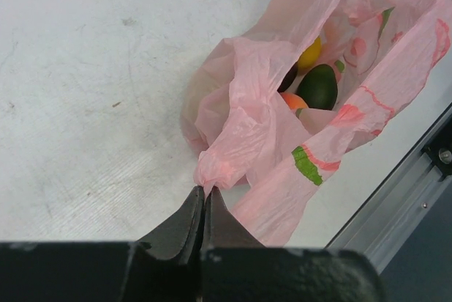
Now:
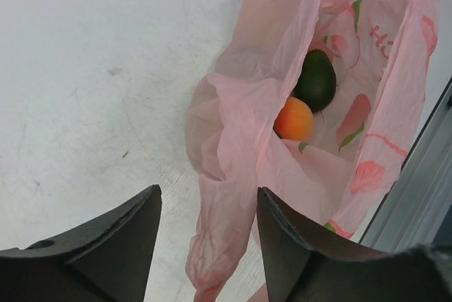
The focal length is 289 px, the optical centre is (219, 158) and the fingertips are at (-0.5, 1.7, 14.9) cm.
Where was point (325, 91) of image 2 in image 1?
[325, 104]
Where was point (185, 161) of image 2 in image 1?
[174, 128]
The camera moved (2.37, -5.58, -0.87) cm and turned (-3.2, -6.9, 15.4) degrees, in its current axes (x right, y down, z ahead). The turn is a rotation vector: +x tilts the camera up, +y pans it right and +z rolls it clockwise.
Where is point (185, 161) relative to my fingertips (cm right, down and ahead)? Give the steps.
Same point in image 1: (174, 128)
Lens distortion: small
Without the rotation = (174, 128) rotated by (3.2, 6.9, -15.4) degrees = (200, 121)
Parallax in y = 121 − 161 = -40 px
Pixels from centre = 121 − 158 = -37 px
Depth = (focal length × move down − pixels from centre × move ahead) ÷ parallax = (289 × (-5.58) − (-37) × (-0.87)) ÷ (-40) = (-1612.62 − 32.19) ÷ (-40) = -1644.81 ÷ (-40) = 41.1 cm
Right of the camera = (x − centre x) × depth ÷ focal length = (185 − 219) × 41.1 ÷ 289 = -4.8 cm
Down from the camera = (y − centre y) × depth ÷ focal length = (161 − 158) × 41.1 ÷ 289 = 0.4 cm
Offset = (right, down, depth) − fingertips = (-4.8, 0.4, 41.1) − (-0.5, 1.7, 14.9) = (-4.3, -1.3, 26.2) cm
Between the fingers? no
